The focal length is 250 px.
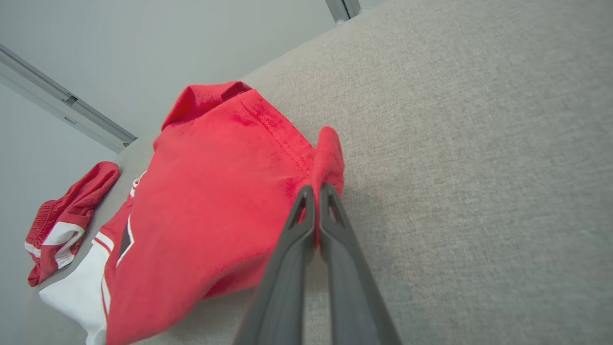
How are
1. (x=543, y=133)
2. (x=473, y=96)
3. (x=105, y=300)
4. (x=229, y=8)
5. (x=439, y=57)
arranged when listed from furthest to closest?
(x=229, y=8) → (x=105, y=300) → (x=439, y=57) → (x=473, y=96) → (x=543, y=133)

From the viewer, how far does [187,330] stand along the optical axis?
183mm

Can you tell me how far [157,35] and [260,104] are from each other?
74.3cm

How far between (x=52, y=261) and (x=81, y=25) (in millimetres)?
717

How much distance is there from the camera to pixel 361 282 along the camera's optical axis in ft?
0.204

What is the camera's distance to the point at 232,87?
21.6 cm

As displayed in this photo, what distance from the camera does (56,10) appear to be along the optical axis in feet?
2.147

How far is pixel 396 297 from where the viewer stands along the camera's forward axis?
0.125m

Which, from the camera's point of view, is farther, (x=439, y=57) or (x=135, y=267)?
(x=439, y=57)

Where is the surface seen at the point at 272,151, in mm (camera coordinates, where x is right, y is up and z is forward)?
(-24, 14, 173)

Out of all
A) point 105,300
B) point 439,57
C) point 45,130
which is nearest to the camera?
point 439,57

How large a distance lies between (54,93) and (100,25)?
382mm

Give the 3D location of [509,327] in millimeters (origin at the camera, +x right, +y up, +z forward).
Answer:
(86, -66, 99)

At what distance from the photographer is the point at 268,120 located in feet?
0.611

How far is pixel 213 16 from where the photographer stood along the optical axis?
662 millimetres

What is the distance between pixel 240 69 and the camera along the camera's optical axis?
30.80 inches

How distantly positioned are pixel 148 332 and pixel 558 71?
0.295 metres

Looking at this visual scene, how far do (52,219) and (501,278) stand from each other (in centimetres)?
58.2

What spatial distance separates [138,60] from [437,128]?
937 mm

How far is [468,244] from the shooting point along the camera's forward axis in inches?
4.73

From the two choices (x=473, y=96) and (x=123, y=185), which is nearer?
(x=473, y=96)

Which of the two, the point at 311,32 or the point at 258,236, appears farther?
the point at 311,32

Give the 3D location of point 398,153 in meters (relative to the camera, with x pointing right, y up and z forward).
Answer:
(0.062, 0.013, 0.164)
